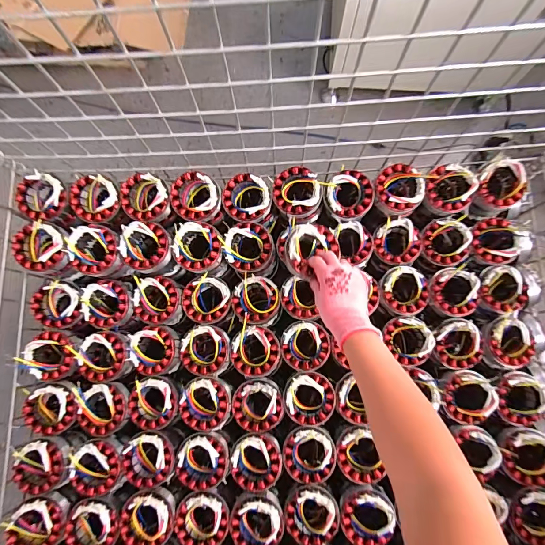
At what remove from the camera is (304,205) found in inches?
23.70

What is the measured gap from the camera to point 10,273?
584mm

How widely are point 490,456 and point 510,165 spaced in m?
0.492

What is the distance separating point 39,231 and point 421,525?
667mm

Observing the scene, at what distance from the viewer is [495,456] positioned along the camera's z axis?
22.11 inches

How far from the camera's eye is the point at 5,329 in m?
0.568

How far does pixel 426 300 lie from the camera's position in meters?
0.630

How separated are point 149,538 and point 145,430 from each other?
16.6 cm

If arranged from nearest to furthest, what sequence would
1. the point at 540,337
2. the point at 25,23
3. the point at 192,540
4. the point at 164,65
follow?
the point at 192,540 → the point at 540,337 → the point at 25,23 → the point at 164,65

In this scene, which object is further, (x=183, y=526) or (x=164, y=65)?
(x=164, y=65)

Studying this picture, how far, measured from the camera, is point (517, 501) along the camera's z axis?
1.824 ft

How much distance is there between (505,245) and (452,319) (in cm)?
19.5

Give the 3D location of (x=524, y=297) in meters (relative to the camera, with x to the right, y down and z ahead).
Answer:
(0.449, 0.045, 0.620)

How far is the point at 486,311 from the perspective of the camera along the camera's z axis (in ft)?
2.140

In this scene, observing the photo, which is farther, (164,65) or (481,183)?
(164,65)

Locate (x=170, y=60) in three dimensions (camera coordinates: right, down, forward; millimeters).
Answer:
(-342, -710, 1163)

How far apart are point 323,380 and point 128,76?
3.961ft

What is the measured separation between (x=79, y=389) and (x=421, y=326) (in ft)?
1.960

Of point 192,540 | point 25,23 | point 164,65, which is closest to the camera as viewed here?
point 192,540

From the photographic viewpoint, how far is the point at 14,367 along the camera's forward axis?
0.581 metres

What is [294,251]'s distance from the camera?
53.6cm

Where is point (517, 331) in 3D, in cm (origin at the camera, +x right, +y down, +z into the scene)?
(43.9, 10.6, 62.2)
